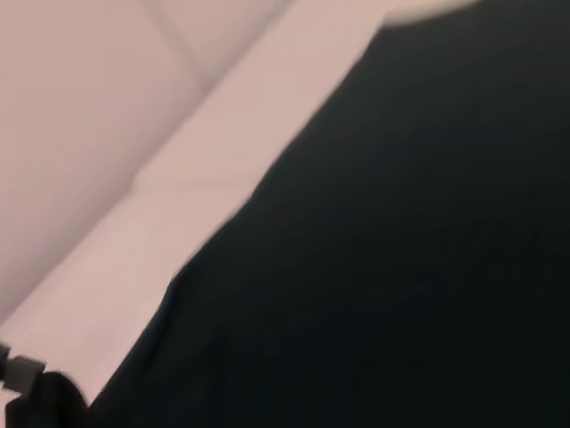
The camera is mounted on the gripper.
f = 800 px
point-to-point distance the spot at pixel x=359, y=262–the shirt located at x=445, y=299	8.5 cm.
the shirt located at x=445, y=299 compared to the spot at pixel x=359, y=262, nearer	The shirt located at x=445, y=299.
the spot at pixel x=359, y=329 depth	46.1 cm.
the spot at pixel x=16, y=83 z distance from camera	87.6 cm.
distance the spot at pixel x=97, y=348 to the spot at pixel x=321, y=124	27.1 cm.
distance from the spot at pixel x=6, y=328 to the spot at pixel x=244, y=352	38.5 cm.
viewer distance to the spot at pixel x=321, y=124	71.5 cm.
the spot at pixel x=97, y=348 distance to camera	64.5 cm.
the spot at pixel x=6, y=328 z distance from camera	79.9 cm.
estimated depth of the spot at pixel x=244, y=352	50.9 cm.
